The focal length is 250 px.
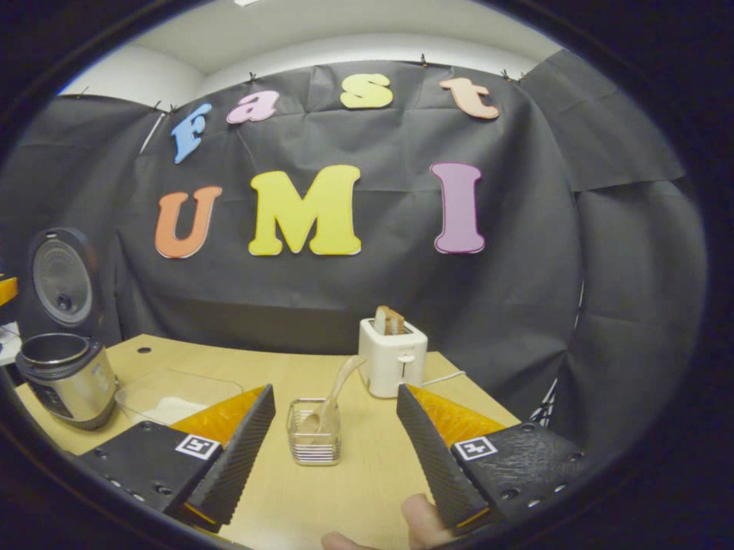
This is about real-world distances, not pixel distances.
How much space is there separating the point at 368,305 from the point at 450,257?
279 millimetres

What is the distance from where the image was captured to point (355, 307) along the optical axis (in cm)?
70.7

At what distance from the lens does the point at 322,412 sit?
0.310 m

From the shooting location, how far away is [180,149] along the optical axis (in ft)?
2.579

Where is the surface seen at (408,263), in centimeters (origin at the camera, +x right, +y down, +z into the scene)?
(11.6, -3.9, 68.7)

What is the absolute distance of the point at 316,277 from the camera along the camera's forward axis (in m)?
0.705

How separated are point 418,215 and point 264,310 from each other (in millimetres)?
548

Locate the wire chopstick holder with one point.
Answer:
[313, 441]

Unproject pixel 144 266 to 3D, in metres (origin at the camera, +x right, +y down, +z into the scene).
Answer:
(-0.877, -0.067, 0.717)

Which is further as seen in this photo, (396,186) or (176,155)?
(176,155)

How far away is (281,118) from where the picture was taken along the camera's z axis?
28.95 inches

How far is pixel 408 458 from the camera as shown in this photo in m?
0.289

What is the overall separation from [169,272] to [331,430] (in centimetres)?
85.2

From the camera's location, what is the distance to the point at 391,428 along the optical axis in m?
0.377

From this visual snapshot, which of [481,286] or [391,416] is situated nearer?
[391,416]

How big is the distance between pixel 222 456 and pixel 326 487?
29.7cm

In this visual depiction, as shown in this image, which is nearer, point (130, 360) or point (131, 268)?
point (130, 360)

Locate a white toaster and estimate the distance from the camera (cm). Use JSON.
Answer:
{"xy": [392, 359], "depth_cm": 47.8}

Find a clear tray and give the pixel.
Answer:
[173, 397]

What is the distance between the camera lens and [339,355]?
742mm

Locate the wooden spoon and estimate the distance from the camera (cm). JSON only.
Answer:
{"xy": [330, 405], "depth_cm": 32.3}

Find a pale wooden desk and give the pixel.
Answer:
(338, 489)
